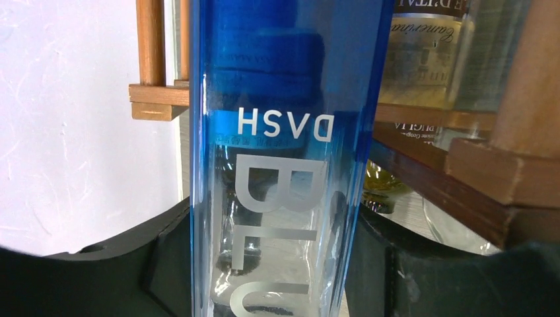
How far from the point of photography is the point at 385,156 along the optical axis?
0.10 metres

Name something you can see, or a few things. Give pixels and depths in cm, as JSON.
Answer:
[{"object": "bottle", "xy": [284, 165], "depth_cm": 8.9}]

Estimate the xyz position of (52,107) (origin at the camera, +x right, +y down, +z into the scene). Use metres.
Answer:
(-0.374, -0.090, 0.472)

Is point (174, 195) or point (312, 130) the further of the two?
point (174, 195)

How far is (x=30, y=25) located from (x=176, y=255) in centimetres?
53.7

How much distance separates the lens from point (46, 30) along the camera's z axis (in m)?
0.45

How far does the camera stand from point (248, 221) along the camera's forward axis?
0.09 metres

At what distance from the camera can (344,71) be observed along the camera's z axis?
82mm

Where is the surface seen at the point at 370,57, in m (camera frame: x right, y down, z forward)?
(0.027, -0.030, 0.081)

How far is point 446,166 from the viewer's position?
7.0 centimetres

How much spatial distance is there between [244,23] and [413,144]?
0.06 m

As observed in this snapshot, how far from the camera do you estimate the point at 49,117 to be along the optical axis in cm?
47.2

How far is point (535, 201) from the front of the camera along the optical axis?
0.05 m

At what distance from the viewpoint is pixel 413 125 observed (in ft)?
0.56

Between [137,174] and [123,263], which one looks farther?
[137,174]

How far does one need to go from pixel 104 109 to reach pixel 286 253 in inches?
22.03

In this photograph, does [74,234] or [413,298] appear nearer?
[413,298]

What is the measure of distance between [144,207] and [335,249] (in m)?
0.62
